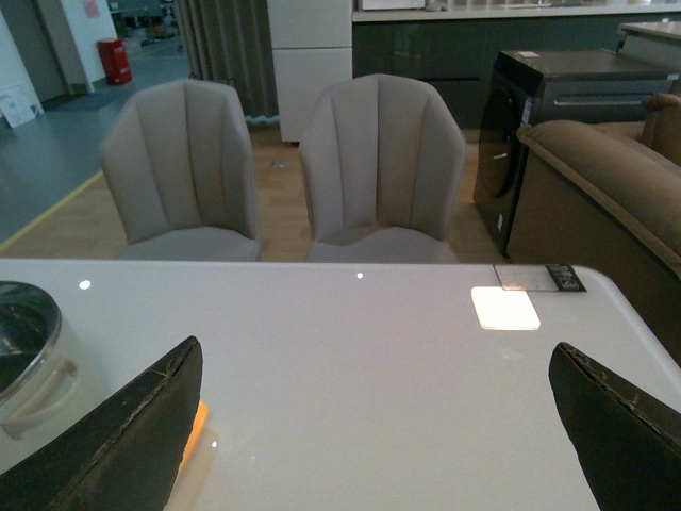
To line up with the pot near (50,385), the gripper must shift left.
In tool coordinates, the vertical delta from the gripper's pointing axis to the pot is 22.8 cm down.
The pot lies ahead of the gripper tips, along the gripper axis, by 20.4 cm.
